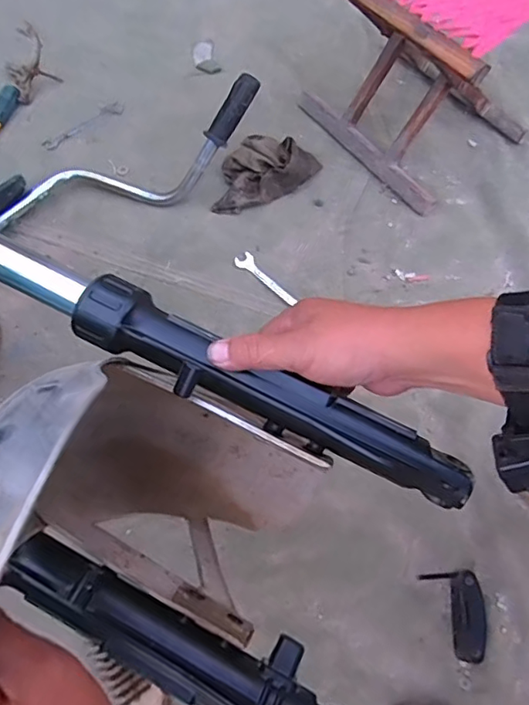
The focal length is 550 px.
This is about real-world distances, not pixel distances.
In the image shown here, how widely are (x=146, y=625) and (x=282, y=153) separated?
70.0 cm

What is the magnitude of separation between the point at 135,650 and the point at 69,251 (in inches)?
25.49

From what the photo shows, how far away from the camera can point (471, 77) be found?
0.595 m

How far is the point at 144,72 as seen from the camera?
100.6 centimetres

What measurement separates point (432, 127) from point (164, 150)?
47.2 cm

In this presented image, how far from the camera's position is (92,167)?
36.12 inches

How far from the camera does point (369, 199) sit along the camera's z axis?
0.856 m

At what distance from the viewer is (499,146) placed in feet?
2.892

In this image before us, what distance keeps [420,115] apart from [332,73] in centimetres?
28.7

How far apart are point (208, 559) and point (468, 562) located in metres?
0.355

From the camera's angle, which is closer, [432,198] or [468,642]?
[468,642]

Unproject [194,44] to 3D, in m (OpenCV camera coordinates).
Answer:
(-0.139, -0.609, 1.026)

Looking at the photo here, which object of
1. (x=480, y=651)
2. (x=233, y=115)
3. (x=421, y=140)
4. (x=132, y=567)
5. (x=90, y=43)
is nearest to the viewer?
(x=132, y=567)

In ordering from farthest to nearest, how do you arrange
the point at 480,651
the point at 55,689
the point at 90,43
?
the point at 90,43 → the point at 480,651 → the point at 55,689

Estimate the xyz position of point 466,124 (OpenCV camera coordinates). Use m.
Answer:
(0.353, -0.399, 0.897)

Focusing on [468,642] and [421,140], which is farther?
[421,140]

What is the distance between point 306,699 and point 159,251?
646 mm

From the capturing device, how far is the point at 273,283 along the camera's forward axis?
32.35 inches

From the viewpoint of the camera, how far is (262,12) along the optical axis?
1.057m

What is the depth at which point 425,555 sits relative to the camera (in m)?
0.682

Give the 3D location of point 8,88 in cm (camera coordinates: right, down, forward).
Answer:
(-45.7, -47.4, 95.9)

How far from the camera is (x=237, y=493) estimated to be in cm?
60.8

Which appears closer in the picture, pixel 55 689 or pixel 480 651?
pixel 55 689
